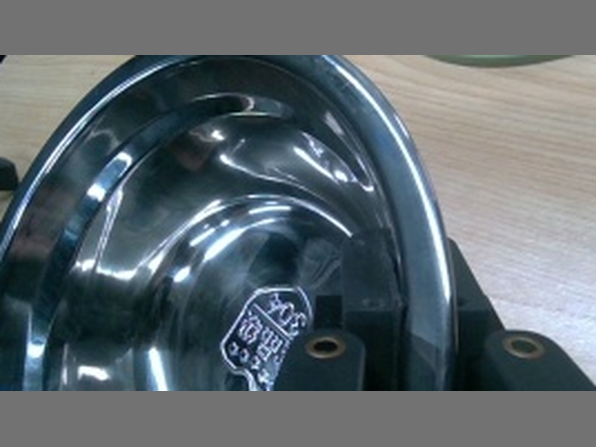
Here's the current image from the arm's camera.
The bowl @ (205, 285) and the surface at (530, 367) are 0.106 metres apart.
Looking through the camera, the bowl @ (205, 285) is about 0.150 metres away.
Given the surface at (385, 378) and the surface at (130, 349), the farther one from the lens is the surface at (130, 349).
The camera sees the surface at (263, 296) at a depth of 0.131 metres.
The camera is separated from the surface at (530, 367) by 0.062 metres.
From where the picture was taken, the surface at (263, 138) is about 0.132 metres away.
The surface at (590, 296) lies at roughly 0.130 metres from the camera.
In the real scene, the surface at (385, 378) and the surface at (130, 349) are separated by 0.106 metres, point to point.
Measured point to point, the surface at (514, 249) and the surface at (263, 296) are 0.081 metres apart.
